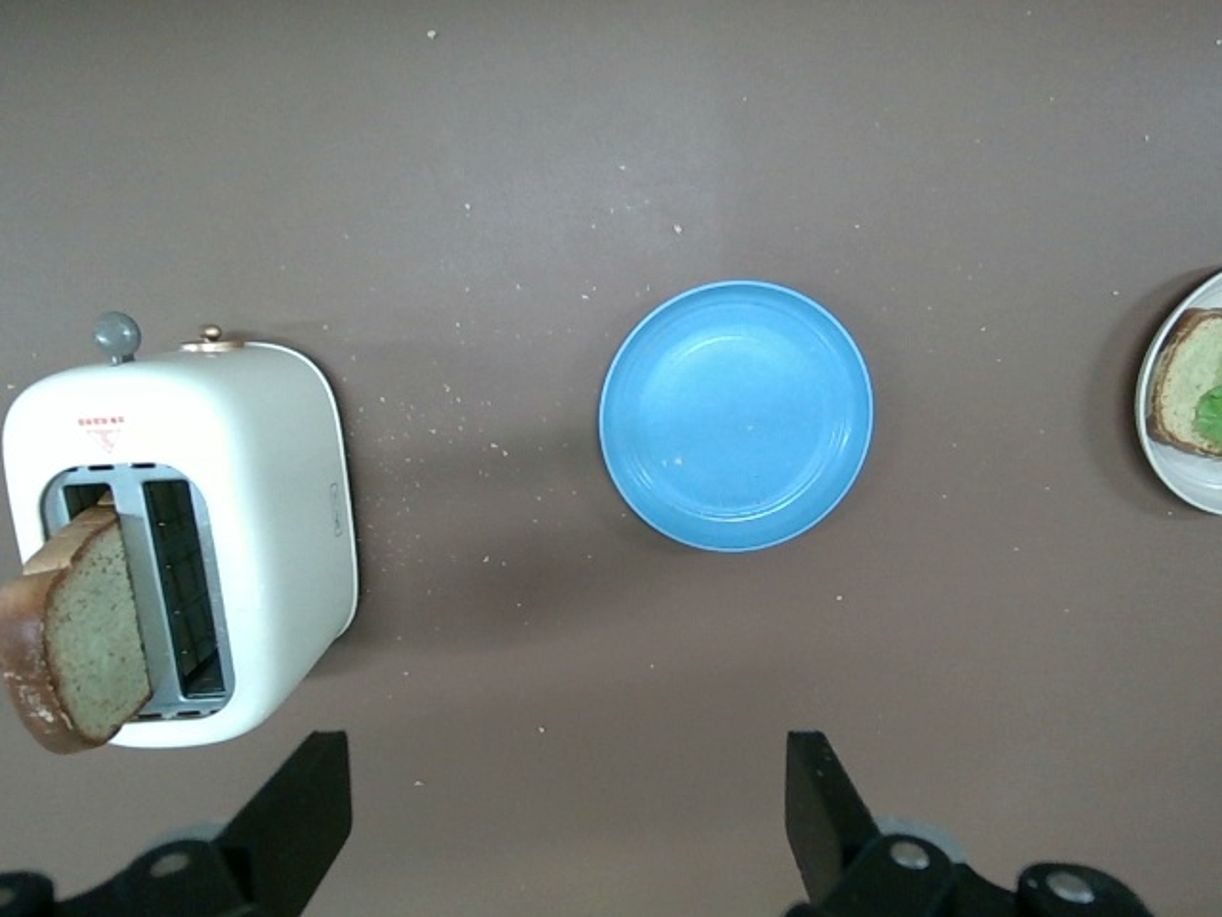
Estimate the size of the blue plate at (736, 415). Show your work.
Actual size ~ 19.8 cm
Edge pixels: (600, 416), (871, 416)
Apparent size = 871 - 600 = 271 px
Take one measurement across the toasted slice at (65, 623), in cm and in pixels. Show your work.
Actual size ~ 10.4 cm
Edge pixels: (49, 540), (90, 748)
Apparent size = sqrt((90 - 49)**2 + (748 - 540)**2) = 212 px
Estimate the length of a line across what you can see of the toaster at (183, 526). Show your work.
Actual size ~ 22.1 cm
Edge pixels: (161, 353), (211, 742)
Apparent size = sqrt((211 - 161)**2 + (742 - 353)**2) = 392 px
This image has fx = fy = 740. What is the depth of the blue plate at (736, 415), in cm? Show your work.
Depth = focal length * actual size / apparent size = 740 * 19.8 / 271 = 54.1 cm
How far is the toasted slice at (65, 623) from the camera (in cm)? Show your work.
Depth = focal length * actual size / apparent size = 740 * 10.4 / 212 = 36.3 cm
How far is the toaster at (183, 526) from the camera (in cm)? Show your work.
Depth = focal length * actual size / apparent size = 740 * 22.1 / 392 = 41.7 cm
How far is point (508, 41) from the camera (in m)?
0.497
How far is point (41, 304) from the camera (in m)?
0.522
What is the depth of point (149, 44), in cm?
48.9
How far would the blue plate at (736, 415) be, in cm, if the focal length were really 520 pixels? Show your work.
Depth = focal length * actual size / apparent size = 520 * 19.8 / 271 = 38.0 cm
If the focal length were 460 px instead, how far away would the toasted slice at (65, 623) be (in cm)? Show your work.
Depth = focal length * actual size / apparent size = 460 * 10.4 / 212 = 22.6 cm
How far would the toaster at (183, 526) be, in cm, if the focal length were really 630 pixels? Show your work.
Depth = focal length * actual size / apparent size = 630 * 22.1 / 392 = 35.5 cm
